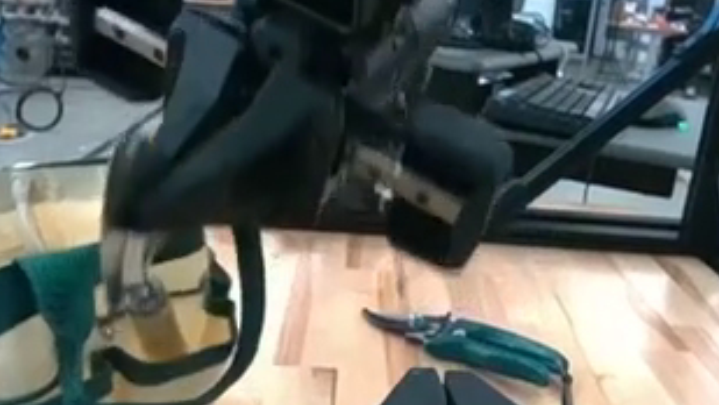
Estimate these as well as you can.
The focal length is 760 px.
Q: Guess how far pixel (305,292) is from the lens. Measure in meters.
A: Approx. 0.593 m
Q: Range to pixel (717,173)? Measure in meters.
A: Approx. 0.716 m
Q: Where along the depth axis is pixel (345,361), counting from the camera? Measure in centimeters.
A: Approx. 50.1 cm
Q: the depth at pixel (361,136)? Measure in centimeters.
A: Approx. 28.1 cm
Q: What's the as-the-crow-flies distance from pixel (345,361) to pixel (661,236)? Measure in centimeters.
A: Approx. 38.4 cm
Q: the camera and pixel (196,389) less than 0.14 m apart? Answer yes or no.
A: No
